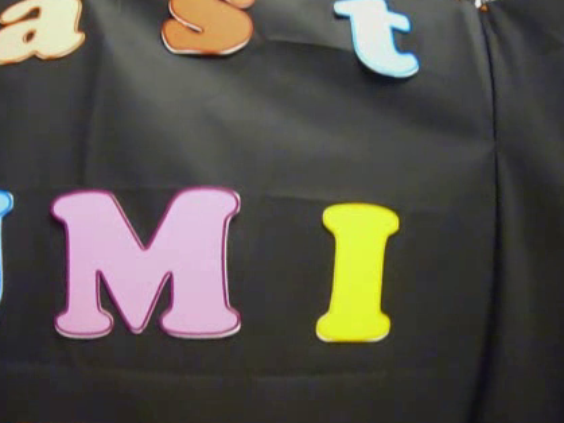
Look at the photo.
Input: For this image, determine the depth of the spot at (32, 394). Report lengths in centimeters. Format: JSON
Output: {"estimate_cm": 67.3}
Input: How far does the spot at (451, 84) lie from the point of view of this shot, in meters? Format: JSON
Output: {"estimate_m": 0.968}
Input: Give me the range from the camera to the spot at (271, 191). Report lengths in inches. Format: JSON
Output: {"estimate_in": 32.8}
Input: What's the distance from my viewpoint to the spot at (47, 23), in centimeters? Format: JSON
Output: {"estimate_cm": 81.4}
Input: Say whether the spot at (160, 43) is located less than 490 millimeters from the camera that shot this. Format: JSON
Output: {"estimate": false}
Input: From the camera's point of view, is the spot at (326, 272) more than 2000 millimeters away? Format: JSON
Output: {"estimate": false}
